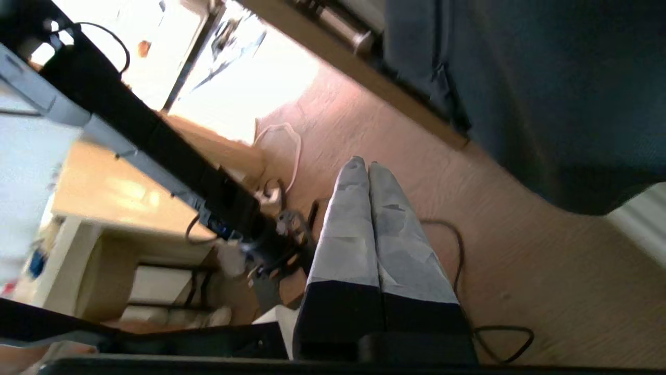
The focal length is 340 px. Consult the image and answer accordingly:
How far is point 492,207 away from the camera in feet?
2.55

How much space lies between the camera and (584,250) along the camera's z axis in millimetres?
629

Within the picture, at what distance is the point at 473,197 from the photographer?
0.82m

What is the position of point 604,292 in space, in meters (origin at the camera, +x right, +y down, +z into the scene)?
(0.486, 0.187, 0.592)

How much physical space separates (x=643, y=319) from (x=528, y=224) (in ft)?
0.78

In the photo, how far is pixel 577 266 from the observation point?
2.066ft

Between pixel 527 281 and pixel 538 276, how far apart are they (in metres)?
0.02

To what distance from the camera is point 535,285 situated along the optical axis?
672 mm

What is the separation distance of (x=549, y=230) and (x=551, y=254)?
0.05 meters

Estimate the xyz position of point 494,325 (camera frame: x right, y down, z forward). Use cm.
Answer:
(34.3, 29.3, 70.7)

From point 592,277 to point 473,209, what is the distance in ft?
0.88

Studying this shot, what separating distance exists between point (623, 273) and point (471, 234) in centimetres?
28.5

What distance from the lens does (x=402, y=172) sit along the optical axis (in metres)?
1.01

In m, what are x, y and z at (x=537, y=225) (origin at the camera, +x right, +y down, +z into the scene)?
(0.429, 0.079, 0.698)

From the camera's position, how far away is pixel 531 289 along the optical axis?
67.5cm

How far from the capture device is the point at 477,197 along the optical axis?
81.1cm

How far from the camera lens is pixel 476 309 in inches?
29.17
